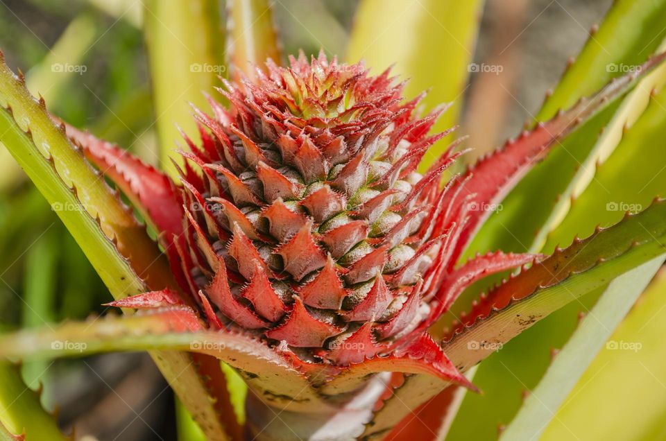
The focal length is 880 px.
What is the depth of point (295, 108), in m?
0.24
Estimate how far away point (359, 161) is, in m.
0.24
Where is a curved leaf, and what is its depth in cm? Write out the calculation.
Location: (134, 181)
Endpoints: (65, 124), (182, 227)
Apparent span = sqrt((182 - 65)^2 + (227 - 124)^2) = 156 px
Physical span: about 4.8 cm
Depth = focal length * physical span / apparent span = 880 * 4.8 / 156 = 27.1 cm
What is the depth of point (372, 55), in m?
0.34
